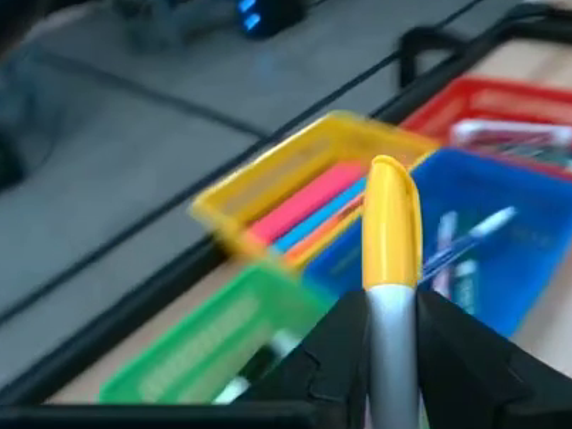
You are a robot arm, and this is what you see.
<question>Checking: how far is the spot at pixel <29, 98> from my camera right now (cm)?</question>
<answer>335.9 cm</answer>
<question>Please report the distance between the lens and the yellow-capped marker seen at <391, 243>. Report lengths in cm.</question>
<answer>10.5 cm</answer>
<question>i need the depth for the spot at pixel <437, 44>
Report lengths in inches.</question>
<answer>21.3 in</answer>
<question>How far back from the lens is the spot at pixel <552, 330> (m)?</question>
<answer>0.254 m</answer>
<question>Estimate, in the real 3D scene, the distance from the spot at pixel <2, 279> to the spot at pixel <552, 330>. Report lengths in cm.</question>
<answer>205.0 cm</answer>
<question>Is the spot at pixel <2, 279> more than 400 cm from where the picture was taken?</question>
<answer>nope</answer>
